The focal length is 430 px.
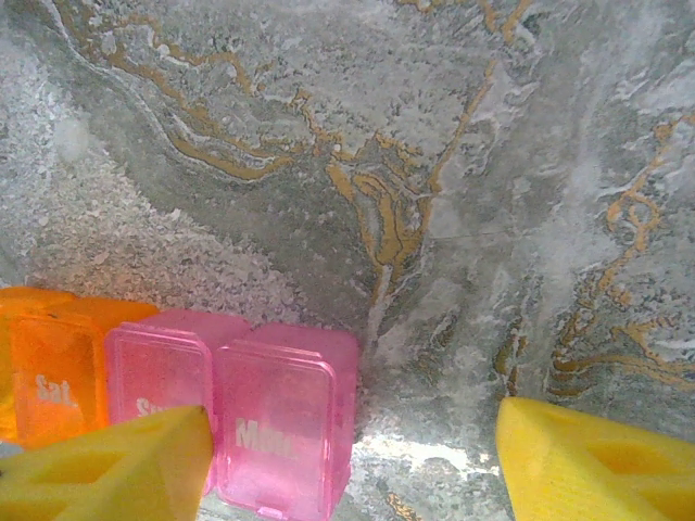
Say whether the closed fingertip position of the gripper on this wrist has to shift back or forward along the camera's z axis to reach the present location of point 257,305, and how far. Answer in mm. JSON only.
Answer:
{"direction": "forward", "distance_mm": 18}

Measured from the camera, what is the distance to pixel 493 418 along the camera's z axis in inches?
3.91

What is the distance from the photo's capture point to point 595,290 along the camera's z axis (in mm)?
89

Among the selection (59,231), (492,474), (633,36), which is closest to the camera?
(633,36)

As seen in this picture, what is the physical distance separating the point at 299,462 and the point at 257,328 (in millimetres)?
32

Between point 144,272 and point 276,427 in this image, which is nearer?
point 276,427

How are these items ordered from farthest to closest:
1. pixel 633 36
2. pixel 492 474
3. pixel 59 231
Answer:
pixel 59 231 > pixel 492 474 > pixel 633 36

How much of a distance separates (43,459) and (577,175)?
11.0 centimetres

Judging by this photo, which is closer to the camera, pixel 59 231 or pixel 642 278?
pixel 642 278

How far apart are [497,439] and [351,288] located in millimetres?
48

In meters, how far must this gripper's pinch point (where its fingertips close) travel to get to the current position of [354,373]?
0.012

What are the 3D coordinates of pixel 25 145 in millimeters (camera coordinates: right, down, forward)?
(-96, -34, 124)

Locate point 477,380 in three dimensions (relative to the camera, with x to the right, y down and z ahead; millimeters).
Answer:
(30, 28, 99)

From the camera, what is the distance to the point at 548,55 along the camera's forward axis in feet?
0.279

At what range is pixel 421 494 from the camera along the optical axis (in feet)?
0.352

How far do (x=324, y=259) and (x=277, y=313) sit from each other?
1.9cm

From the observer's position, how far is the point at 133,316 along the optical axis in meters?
0.108

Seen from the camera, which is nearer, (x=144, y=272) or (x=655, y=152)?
(x=655, y=152)

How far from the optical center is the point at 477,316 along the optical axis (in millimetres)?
97

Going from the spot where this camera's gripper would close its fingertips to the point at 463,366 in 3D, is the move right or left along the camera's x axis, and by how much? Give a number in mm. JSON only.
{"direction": "right", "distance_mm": 26}

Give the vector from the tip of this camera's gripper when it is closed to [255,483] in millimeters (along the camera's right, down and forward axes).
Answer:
(-22, 15, 2)

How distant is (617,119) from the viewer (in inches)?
3.29

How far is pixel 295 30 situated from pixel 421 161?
0.139 feet

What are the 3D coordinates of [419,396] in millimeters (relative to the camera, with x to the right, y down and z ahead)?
(17, 33, 103)

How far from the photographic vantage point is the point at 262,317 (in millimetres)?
112

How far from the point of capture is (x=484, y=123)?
0.090 m

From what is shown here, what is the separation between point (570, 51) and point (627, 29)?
10 millimetres
